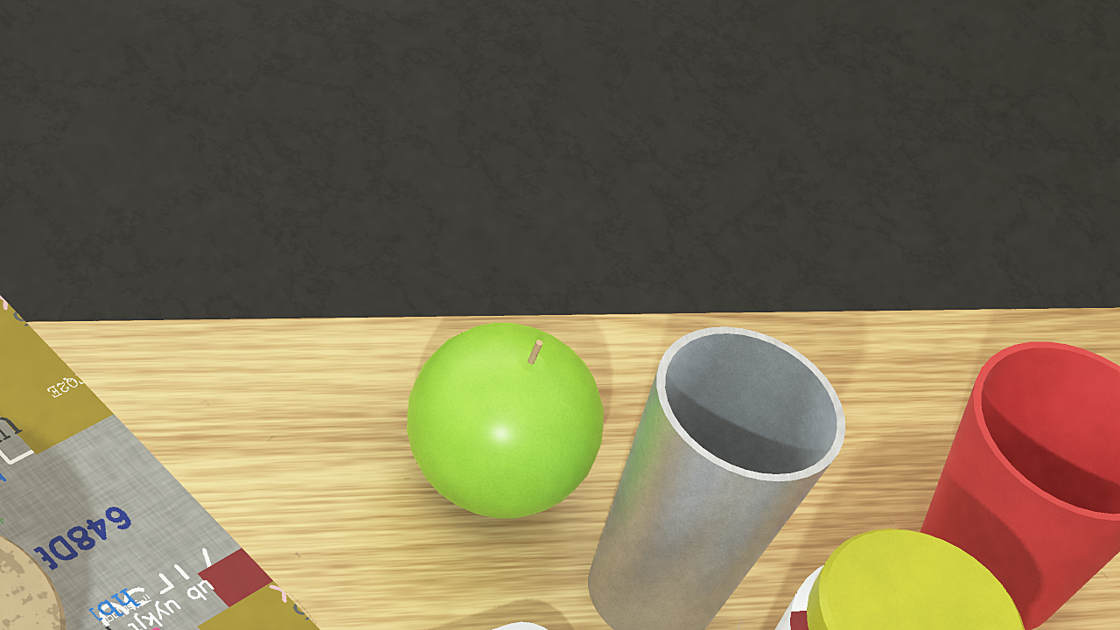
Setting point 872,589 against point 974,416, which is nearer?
point 872,589

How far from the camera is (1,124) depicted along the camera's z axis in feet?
7.993

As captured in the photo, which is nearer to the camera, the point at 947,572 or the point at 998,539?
the point at 947,572

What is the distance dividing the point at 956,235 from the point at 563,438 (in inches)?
68.55

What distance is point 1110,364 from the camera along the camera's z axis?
1.073m

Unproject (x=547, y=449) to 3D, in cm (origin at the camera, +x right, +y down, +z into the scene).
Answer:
(-0.4, 4.7, 100.7)

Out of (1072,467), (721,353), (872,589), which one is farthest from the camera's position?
(1072,467)

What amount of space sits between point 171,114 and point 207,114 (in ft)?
0.109

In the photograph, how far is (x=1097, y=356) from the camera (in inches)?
42.26

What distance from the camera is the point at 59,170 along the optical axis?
242.1 cm

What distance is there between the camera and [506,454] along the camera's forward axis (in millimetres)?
1004

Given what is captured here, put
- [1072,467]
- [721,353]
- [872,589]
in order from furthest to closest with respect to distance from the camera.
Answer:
[1072,467], [721,353], [872,589]

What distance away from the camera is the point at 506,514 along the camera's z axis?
1.025 metres

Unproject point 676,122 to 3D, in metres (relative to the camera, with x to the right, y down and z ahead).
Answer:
(0.109, -0.179, 2.697)

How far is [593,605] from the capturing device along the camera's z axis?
1035mm

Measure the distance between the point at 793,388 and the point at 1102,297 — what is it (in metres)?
1.766

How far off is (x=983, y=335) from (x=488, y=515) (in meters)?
0.266

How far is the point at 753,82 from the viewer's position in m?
2.770

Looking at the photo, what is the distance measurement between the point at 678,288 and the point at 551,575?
1517mm

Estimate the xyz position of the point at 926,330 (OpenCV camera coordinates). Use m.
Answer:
(0.150, 0.006, 1.185)

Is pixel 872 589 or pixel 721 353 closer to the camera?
pixel 872 589

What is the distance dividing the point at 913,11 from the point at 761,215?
390 millimetres

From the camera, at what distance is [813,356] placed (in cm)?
115.5
